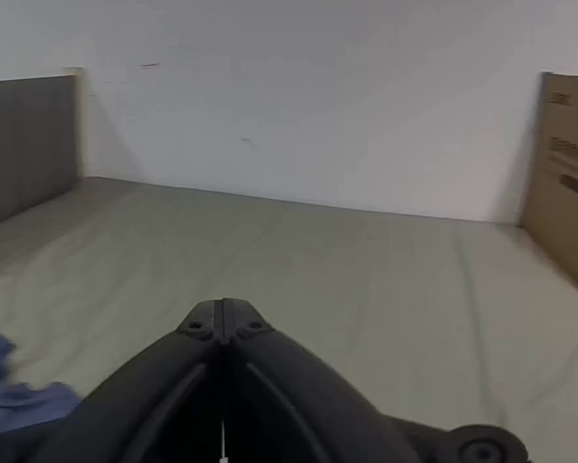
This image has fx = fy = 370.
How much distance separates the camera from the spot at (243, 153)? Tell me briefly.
It's roughly 1121 millimeters from the lens.
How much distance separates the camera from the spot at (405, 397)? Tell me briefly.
It's roughly 487 millimeters from the lens.
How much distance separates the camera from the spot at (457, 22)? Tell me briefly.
It's roughly 909 millimeters from the lens.
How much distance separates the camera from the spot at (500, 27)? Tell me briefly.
It's roughly 899 millimeters from the lens.
